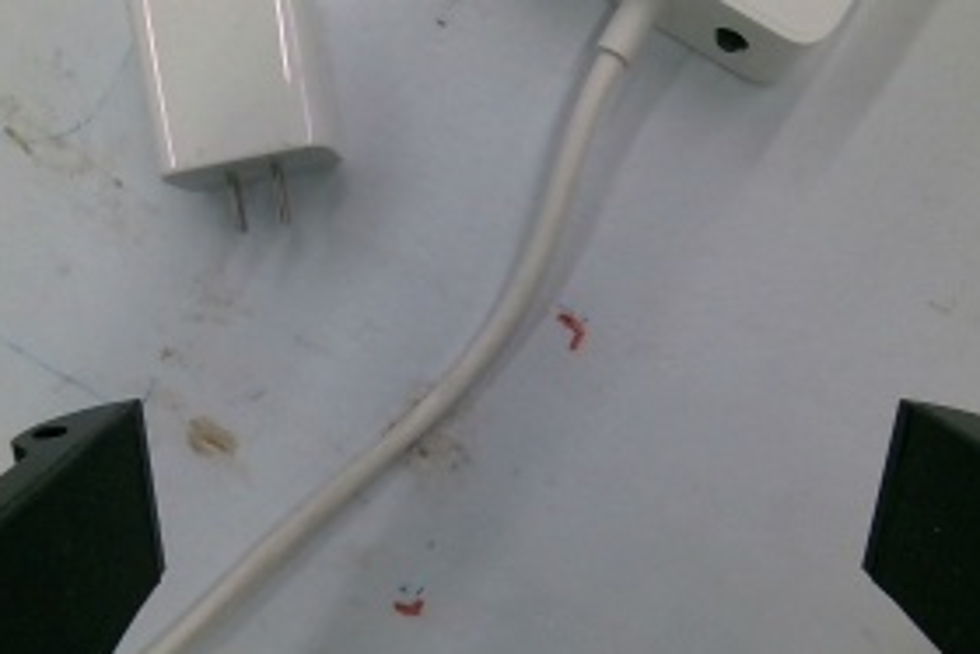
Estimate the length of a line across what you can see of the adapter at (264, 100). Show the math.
Physical size ≈ 4.6 cm
Opposite edges: (155, 121), (331, 88)
Apparent size = √((331 - 155)² + (121 - 88)²) = 179 px
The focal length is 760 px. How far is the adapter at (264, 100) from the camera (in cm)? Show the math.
Depth = focal length · physical size / apparent size = 760 · 4.6 / 179 = 19.5 cm
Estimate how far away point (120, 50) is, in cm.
21.9
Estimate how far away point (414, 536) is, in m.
0.230
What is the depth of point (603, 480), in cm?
22.4
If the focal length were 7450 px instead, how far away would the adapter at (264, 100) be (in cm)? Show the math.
Depth = focal length · physical size / apparent size = 7450 · 4.6 / 179 = 191.5 cm
